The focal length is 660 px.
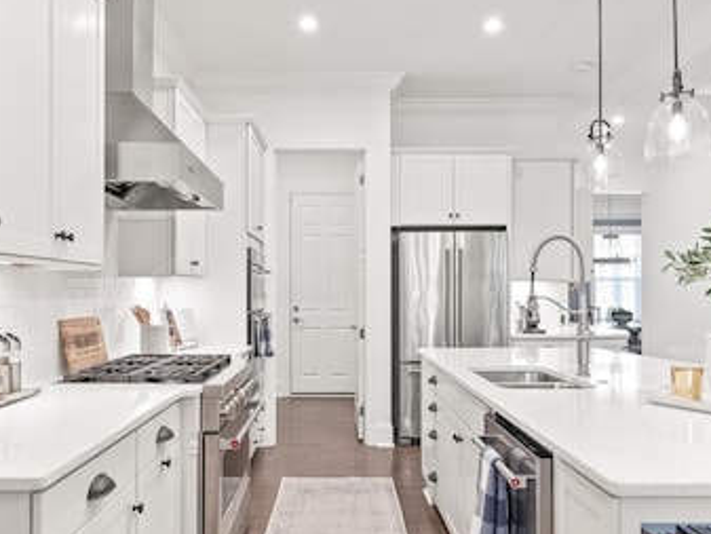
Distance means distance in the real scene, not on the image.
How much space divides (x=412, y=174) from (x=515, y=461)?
415 centimetres

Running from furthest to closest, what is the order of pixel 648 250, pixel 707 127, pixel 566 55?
pixel 648 250, pixel 566 55, pixel 707 127

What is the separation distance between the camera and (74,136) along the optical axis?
7.36 feet

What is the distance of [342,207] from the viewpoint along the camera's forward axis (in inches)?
321

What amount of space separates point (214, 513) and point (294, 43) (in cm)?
350

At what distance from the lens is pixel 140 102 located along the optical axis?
2961 mm

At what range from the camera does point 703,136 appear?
2963 millimetres

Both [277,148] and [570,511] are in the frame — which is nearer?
[570,511]

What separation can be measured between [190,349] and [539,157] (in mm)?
3776

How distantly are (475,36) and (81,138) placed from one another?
133 inches

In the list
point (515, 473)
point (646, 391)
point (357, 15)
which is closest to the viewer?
point (515, 473)

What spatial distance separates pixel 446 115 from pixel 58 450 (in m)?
5.57

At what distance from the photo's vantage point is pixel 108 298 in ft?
11.2

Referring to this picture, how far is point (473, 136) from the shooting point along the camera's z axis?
21.4 feet

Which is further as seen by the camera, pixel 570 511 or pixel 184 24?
pixel 184 24

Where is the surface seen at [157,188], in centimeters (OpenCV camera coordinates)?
(-94, -36, 311)

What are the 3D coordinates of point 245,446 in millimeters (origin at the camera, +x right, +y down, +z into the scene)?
(-530, 864, 3105)

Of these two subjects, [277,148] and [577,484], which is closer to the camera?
[577,484]

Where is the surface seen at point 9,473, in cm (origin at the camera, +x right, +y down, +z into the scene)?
(-71, 42, 130)

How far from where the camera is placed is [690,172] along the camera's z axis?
267 inches

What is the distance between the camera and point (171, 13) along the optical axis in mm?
4407

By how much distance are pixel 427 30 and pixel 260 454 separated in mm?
3380

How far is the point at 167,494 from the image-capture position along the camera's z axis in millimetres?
2267
